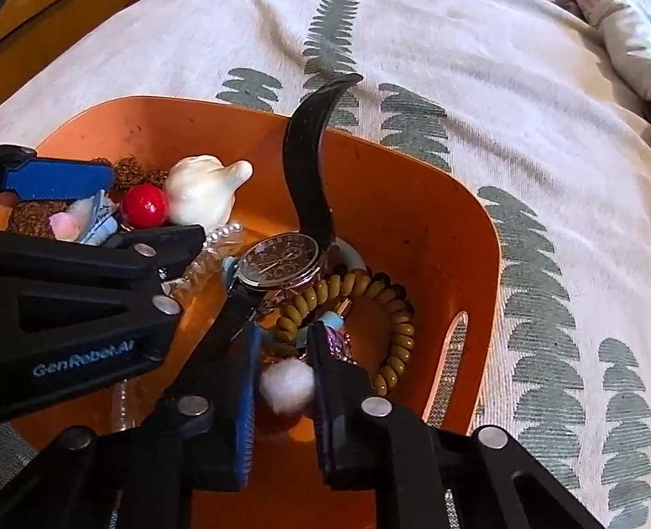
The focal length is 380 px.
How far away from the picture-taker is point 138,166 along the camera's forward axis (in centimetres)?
17.8

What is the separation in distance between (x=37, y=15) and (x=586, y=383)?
1164 millimetres

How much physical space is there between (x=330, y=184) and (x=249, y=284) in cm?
5.7

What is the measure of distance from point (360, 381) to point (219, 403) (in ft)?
0.112

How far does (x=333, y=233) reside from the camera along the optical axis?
0.549ft

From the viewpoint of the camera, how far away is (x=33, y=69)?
2.272ft

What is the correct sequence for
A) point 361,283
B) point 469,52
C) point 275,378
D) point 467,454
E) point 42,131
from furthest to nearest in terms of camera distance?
point 469,52 → point 42,131 → point 361,283 → point 275,378 → point 467,454

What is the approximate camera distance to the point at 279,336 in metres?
0.147

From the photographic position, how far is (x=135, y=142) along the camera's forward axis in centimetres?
18.3

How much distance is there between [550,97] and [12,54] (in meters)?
1.076

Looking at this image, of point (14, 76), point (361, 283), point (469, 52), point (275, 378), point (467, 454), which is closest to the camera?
point (467, 454)

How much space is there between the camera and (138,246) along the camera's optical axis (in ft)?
0.337

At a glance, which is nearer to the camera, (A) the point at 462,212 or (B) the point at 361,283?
(A) the point at 462,212

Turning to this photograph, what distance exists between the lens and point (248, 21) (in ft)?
1.056

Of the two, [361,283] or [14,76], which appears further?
[14,76]

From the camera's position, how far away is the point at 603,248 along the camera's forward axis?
0.697 ft

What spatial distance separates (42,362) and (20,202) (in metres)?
0.116

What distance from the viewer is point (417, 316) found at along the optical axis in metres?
0.169

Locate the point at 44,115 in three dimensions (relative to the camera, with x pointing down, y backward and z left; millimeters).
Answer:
(-114, -223, 216)

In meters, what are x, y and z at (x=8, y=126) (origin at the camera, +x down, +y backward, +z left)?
(-0.110, -0.218, 0.256)

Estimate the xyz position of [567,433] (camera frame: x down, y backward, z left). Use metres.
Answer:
(0.081, -0.142, -0.116)

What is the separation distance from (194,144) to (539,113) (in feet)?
0.952
